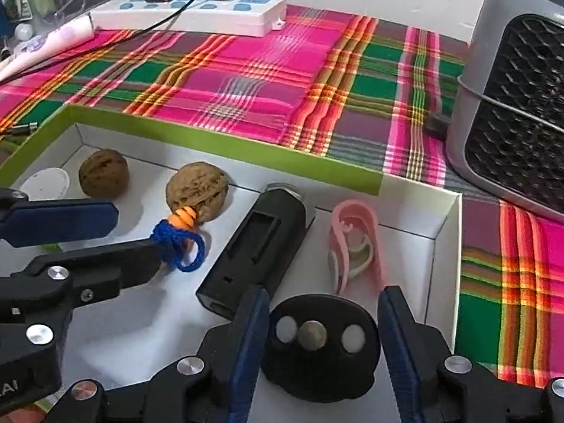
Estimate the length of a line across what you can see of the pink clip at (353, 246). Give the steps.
Actual span ≈ 2.2 cm
Opposite edges: (330, 250), (380, 243)
Apparent span = sqrt((380 - 330)^2 + (250 - 243)^2) = 50 px
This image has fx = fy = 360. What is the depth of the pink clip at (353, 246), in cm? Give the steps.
Distance = focal length * actual span / apparent span = 360 * 2.2 / 50 = 15.8 cm
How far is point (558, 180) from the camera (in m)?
0.167
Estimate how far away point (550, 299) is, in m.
0.159
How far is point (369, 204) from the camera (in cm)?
17.4
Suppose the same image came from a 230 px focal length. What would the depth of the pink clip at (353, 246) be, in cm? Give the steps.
Distance = focal length * actual span / apparent span = 230 * 2.2 / 50 = 10.1 cm
